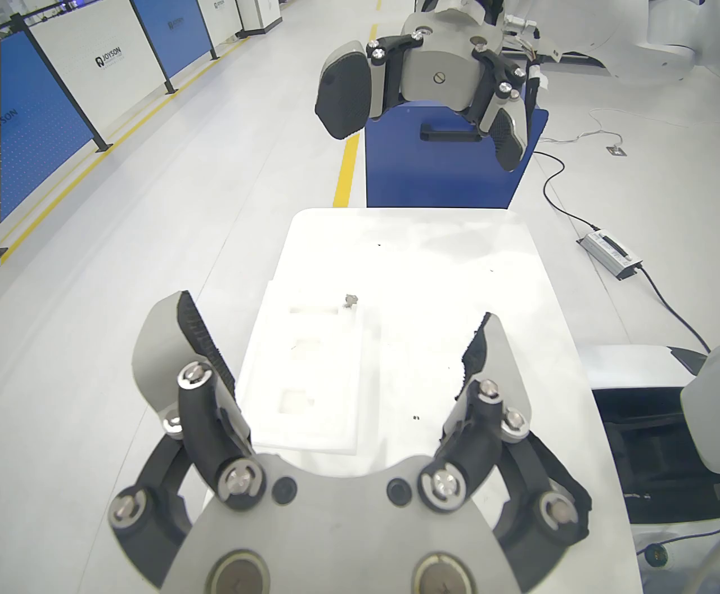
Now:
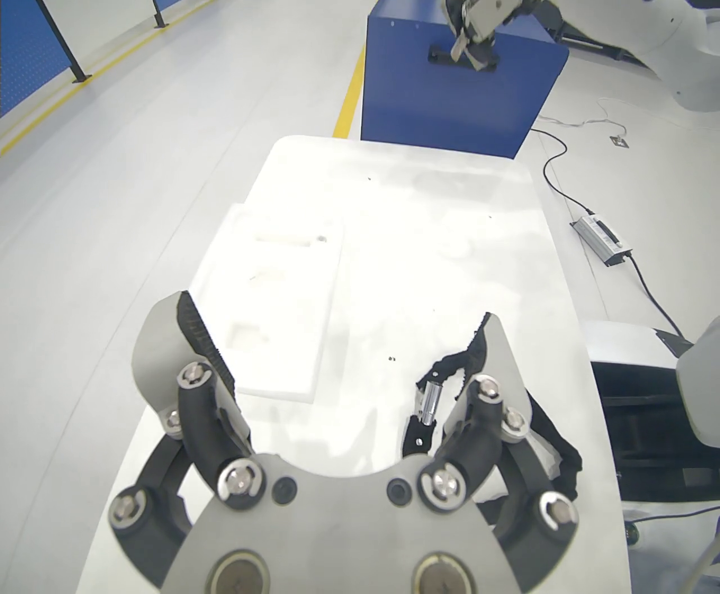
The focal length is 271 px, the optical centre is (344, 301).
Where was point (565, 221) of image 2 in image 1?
[571, 240]
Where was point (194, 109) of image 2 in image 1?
[210, 169]
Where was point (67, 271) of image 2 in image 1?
[107, 332]
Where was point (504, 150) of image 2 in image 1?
[499, 201]
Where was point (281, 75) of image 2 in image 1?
[285, 129]
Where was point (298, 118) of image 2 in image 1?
[305, 168]
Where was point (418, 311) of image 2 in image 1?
[434, 370]
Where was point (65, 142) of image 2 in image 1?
[95, 210]
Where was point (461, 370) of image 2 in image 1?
hidden
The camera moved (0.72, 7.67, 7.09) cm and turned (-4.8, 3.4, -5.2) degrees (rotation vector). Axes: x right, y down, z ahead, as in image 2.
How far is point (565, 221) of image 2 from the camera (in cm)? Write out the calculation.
Match in image 1: (571, 240)
Lens distortion: too large to triangulate
Depth: about 136.2 cm
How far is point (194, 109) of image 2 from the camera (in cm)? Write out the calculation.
Match in image 1: (210, 169)
Lens distortion: too large to triangulate
Depth: about 187.7 cm
